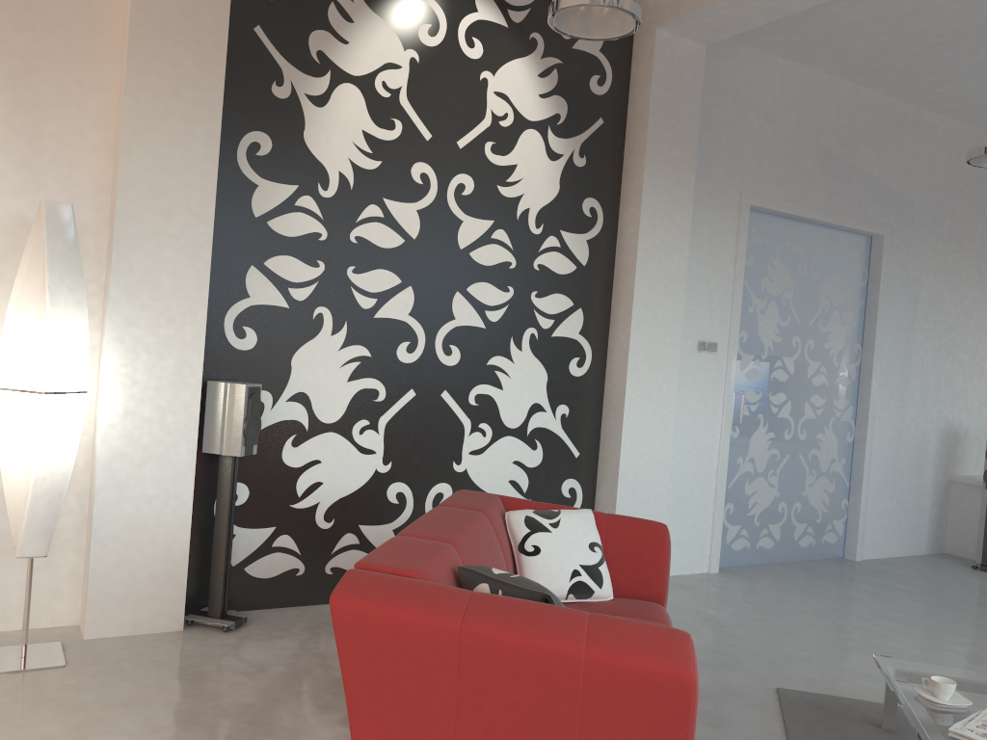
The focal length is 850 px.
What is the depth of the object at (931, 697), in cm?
287.7
